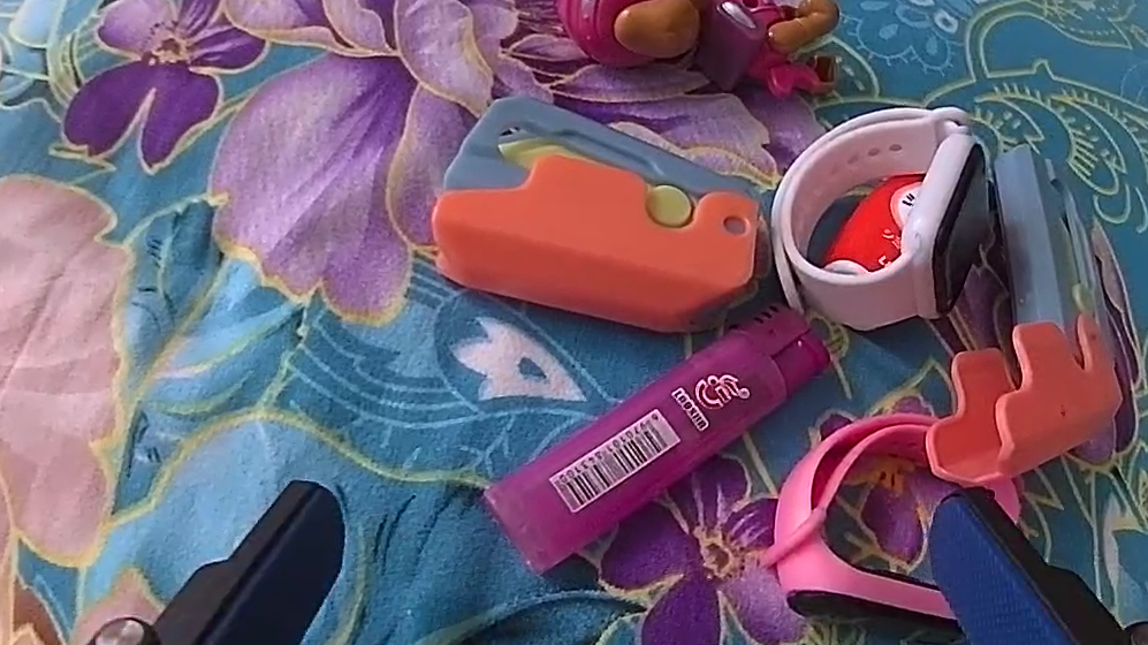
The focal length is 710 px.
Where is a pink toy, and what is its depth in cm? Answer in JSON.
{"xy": [820, 584], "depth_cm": 12.2}
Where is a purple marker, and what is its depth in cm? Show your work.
Pixel: (615, 464)
Edges: (635, 393), (687, 472)
Apparent span = √((687 − 635)² + (472 − 393)²) = 95 px
True span ≈ 1.9 cm
Distance from the camera = focal length × true span ÷ apparent span = 710 × 1.9 ÷ 95 = 14.2 cm
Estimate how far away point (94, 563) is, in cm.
11.0
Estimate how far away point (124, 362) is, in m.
0.13
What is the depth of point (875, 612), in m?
0.12
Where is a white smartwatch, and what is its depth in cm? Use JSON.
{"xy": [890, 142], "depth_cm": 17.2}
